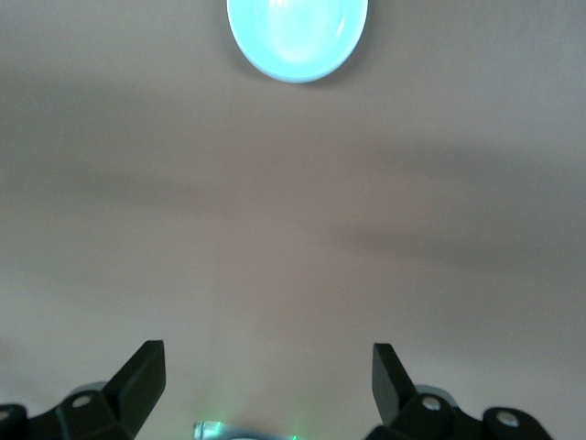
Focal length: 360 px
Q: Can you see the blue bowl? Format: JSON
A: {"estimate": true}
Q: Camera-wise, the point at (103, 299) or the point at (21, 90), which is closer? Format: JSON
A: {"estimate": "point at (21, 90)"}
